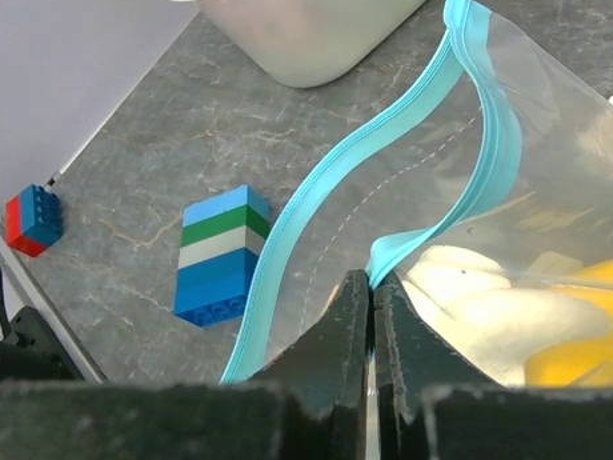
the point at (132, 356) vs the point at (35, 134) closest = The point at (132, 356)
front-most of the point at (395, 30), the point at (192, 20) = The point at (395, 30)
viewer distance to the point at (259, 55) = 0.491 metres
depth at the point at (261, 100) = 0.562 metres
true distance the point at (132, 356) to the point at (192, 20) = 0.411 metres
